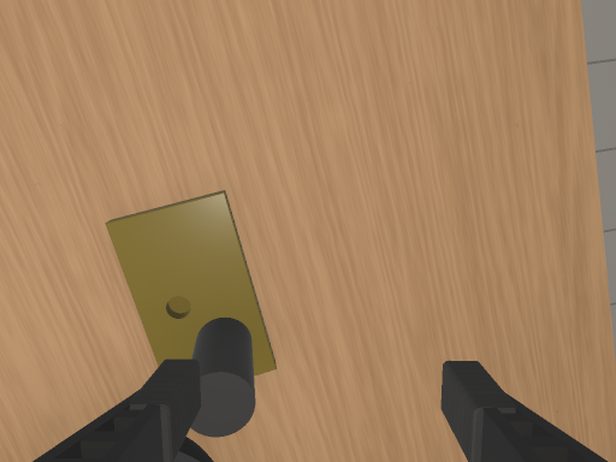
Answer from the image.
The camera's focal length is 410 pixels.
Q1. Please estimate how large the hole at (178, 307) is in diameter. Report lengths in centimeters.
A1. 1

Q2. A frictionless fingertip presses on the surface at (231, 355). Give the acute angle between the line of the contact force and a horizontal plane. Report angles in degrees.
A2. 0

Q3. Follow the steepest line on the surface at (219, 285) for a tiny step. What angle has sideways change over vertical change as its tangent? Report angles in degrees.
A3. 90

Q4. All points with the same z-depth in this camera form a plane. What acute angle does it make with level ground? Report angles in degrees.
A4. 15

